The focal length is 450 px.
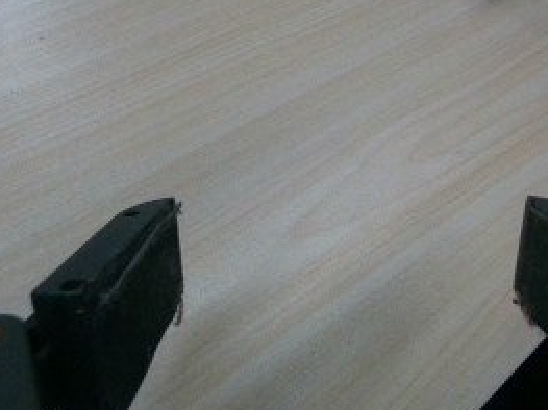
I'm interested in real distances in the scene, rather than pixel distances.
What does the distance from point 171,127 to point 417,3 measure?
0.410 ft

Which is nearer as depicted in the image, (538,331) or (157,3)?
(538,331)

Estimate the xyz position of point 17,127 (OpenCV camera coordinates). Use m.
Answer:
(-0.080, -0.025, 0.148)

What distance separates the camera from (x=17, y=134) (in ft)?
0.48

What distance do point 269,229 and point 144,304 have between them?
0.193 ft

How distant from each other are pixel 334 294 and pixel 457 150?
7.0 cm

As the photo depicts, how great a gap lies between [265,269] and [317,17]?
0.11 meters

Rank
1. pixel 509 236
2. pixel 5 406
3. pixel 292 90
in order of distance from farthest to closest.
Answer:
1. pixel 292 90
2. pixel 509 236
3. pixel 5 406

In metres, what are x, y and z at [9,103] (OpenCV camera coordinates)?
(-0.086, -0.034, 0.153)

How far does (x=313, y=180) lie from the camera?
0.471 feet

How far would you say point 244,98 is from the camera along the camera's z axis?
16.0 cm

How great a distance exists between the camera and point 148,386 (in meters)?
0.11

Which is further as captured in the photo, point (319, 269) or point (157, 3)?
point (157, 3)

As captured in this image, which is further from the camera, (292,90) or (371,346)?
(292,90)

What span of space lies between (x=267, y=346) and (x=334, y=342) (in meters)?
0.02

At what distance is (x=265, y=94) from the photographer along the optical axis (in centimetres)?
16.1

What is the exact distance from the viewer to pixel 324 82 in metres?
0.17

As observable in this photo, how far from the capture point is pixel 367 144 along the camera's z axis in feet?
0.50

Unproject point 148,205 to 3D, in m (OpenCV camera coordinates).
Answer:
(-0.025, 0.000, 0.093)

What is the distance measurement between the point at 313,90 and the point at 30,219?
10.0cm

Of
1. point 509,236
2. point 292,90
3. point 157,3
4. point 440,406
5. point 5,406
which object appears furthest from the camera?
point 157,3

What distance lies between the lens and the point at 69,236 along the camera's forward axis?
0.427 ft

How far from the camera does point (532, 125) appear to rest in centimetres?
16.0
